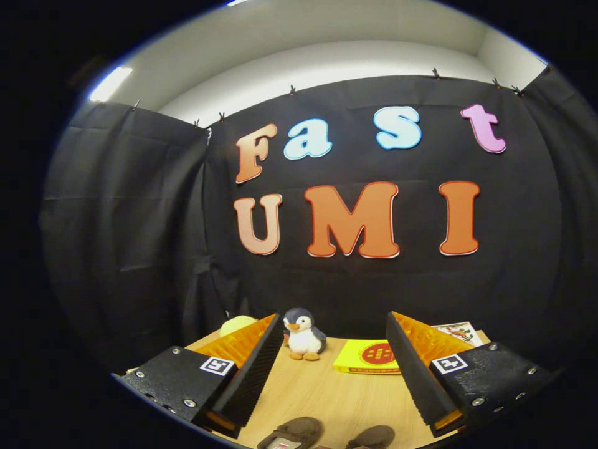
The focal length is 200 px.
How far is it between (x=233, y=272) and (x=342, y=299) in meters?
0.681

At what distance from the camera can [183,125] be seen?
43.92 inches

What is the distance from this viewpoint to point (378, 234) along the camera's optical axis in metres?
0.698

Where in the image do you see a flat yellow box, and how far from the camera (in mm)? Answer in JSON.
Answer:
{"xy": [367, 357], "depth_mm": 463}

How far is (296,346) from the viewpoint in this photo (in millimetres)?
569

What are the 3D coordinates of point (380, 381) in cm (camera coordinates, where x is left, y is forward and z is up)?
(-19.8, 36.8, -50.5)

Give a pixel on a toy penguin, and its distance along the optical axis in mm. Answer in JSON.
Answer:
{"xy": [304, 335], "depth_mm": 584}

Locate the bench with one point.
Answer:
(328, 393)

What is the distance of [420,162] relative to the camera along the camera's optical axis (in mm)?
609

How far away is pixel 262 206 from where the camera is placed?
0.975 metres

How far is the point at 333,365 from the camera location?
1.524 feet

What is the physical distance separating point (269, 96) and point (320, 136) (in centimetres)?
59.0

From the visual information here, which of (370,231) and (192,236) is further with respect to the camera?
(192,236)

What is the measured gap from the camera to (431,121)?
1.866ft

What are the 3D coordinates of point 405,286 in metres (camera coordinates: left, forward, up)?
(-0.383, 0.645, -0.263)

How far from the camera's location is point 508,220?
17.18 inches

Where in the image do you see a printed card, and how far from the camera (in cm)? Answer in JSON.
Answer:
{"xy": [459, 332], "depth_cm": 39.3}

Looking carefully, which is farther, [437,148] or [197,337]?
[197,337]

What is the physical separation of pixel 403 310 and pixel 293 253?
53.7cm

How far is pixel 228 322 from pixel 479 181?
3.645 ft

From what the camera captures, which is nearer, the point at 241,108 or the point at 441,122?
the point at 441,122
